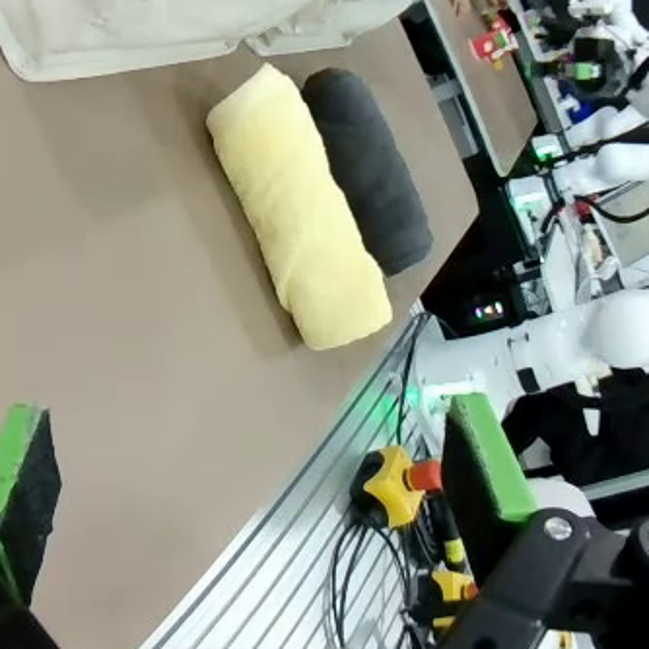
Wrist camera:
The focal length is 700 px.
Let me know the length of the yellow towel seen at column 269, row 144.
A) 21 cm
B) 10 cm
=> A
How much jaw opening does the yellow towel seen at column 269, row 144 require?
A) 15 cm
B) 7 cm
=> B
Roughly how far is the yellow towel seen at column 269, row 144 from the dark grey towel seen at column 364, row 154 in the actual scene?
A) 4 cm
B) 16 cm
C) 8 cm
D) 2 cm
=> B
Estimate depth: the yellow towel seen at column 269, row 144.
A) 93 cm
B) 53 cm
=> B
